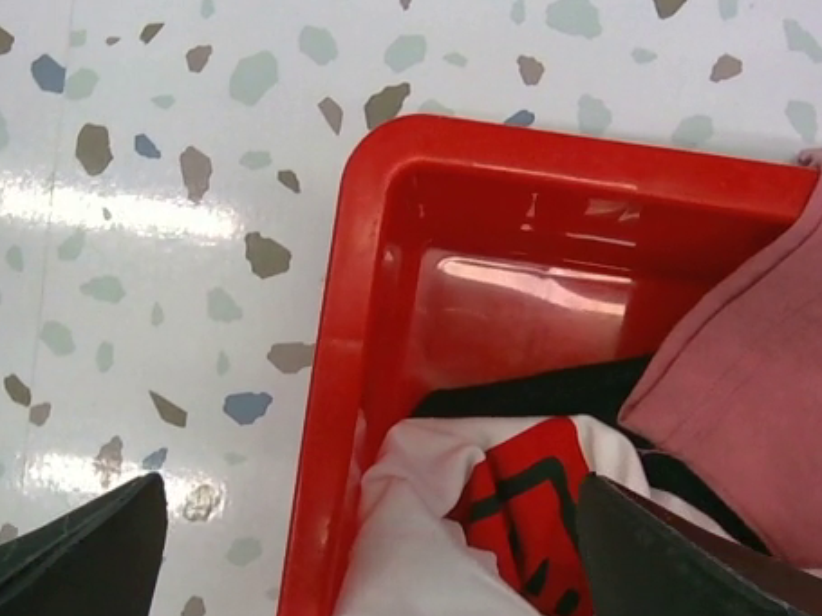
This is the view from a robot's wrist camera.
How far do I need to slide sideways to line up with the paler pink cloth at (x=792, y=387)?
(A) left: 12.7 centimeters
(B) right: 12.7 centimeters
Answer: B
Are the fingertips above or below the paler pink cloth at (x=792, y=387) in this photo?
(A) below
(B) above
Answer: A
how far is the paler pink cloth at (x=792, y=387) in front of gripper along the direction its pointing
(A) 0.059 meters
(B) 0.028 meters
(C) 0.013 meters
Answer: A
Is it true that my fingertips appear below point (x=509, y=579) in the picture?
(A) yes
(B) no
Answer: B
